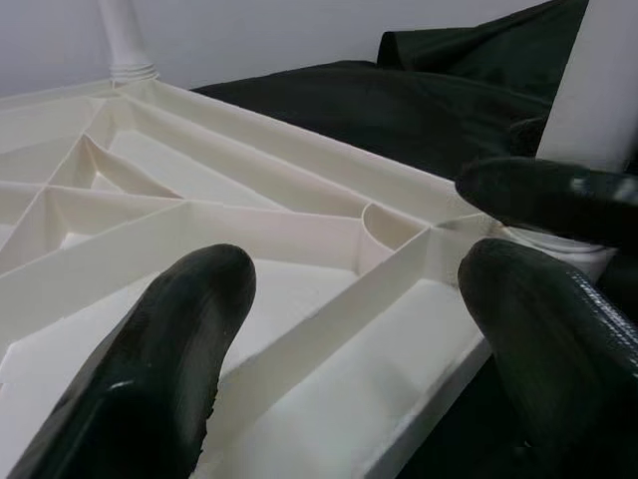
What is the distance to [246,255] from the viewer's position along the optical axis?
0.102 metres

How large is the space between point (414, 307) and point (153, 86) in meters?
0.381

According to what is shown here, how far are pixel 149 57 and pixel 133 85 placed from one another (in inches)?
2.10

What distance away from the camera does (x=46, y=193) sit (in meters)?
0.216

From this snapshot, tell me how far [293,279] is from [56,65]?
16.47 inches

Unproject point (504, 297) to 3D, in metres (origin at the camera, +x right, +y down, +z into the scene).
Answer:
(0.037, 0.012, 0.082)

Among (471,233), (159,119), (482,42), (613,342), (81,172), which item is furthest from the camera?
(482,42)

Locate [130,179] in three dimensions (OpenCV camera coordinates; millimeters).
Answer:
(-129, -40, 273)

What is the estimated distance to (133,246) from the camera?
0.201 meters

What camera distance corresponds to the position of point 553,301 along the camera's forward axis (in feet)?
0.227

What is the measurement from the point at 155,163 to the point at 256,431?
0.827 feet

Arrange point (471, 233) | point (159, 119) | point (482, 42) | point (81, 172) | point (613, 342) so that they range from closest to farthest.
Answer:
point (613, 342) < point (471, 233) < point (81, 172) < point (159, 119) < point (482, 42)

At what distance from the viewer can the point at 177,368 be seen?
0.062 m

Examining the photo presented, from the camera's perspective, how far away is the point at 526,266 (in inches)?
3.11

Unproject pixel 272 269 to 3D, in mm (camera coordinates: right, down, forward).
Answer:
(-25, 16, 206)

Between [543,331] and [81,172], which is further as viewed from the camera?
[81,172]

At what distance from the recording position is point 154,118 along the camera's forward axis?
0.365 m

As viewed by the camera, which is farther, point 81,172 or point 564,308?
point 81,172

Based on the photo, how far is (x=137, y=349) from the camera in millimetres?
60

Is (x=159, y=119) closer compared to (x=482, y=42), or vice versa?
(x=159, y=119)

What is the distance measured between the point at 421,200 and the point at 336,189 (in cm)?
4.9

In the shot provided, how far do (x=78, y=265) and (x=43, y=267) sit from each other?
0.044 ft

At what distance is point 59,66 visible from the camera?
17.29 inches
